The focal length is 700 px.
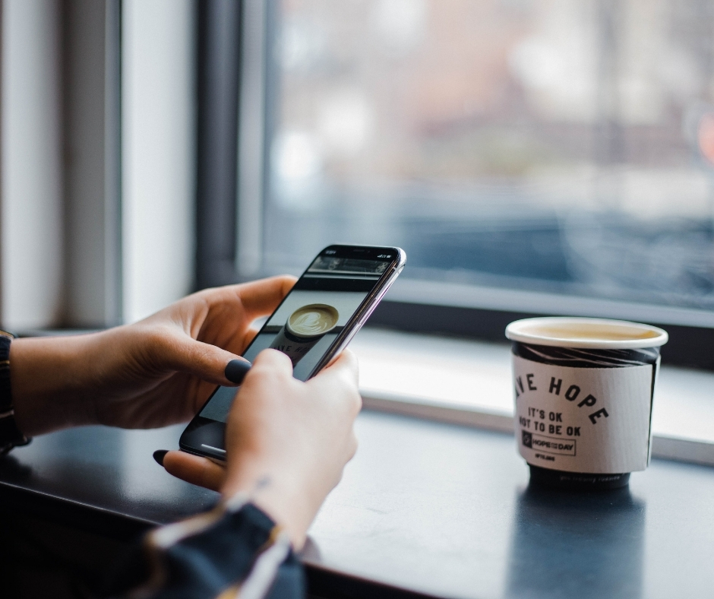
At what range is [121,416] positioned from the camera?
2.08ft

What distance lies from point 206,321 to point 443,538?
0.31 m

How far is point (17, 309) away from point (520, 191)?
2.50 ft

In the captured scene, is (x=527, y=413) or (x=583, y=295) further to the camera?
(x=583, y=295)

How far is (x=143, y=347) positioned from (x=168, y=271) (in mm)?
529

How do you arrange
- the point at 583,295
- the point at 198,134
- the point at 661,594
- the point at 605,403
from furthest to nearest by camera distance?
the point at 198,134 > the point at 583,295 > the point at 605,403 > the point at 661,594

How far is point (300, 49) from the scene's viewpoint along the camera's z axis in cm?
111

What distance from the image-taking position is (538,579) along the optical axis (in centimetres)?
41

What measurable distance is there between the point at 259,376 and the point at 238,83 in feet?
2.51

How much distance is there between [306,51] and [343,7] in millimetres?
89

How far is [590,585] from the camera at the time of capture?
40 centimetres

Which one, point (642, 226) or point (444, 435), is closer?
point (444, 435)

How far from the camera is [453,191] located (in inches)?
45.9

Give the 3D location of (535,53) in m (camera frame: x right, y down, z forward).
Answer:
(0.26, -0.36, 1.03)

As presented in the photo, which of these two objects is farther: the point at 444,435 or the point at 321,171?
the point at 321,171

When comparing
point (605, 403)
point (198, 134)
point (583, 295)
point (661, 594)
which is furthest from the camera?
point (198, 134)

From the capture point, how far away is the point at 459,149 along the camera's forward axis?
113 centimetres

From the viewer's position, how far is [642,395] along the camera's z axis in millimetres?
524

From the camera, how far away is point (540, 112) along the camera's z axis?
1.05m

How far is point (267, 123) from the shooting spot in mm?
1107

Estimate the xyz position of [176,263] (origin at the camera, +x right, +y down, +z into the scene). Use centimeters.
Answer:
(-28, -6, 108)

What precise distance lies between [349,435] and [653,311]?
543mm

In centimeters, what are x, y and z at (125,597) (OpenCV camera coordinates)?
(-10, 13, 31)
